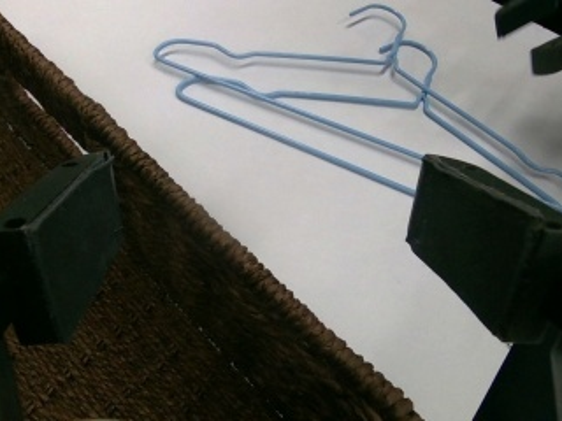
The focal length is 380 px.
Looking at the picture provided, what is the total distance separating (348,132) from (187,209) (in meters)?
0.231

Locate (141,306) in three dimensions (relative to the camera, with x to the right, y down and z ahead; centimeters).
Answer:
(-8.0, 5.4, 21.0)

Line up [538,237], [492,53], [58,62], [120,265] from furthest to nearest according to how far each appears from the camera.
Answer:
[492,53] → [58,62] → [120,265] → [538,237]

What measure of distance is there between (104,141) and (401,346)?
201 mm

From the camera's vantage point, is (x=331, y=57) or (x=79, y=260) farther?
(x=331, y=57)

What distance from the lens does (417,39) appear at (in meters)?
0.423

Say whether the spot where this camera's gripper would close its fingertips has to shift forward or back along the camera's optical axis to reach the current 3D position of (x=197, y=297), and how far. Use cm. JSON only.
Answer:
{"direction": "forward", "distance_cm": 5.1}

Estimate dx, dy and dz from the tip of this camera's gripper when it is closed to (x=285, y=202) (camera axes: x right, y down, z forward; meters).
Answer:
(0.008, -0.001, 0.165)

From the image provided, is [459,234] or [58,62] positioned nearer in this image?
[459,234]

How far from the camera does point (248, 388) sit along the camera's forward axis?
0.200 meters

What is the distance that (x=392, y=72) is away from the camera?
0.381m

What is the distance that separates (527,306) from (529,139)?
351 mm

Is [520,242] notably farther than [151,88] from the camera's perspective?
No

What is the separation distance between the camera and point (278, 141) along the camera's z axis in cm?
30.2

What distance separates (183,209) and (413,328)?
184 millimetres

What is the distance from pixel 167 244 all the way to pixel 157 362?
3.36 inches

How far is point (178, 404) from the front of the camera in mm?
188

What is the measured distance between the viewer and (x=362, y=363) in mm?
104

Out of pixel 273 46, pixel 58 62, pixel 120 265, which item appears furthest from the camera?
pixel 273 46

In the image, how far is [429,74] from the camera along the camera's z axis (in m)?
0.390

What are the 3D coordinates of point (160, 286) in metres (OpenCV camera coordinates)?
(-0.070, 0.044, 0.214)

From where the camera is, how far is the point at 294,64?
0.357 meters

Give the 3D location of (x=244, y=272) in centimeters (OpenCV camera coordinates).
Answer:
(-1.1, 1.8, 11.3)

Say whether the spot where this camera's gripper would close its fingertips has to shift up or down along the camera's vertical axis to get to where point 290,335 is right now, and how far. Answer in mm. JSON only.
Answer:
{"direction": "down", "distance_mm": 42}

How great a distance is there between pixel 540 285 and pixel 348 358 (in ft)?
0.160

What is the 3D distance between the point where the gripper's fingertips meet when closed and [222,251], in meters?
0.022

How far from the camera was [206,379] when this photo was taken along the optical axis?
0.197 m
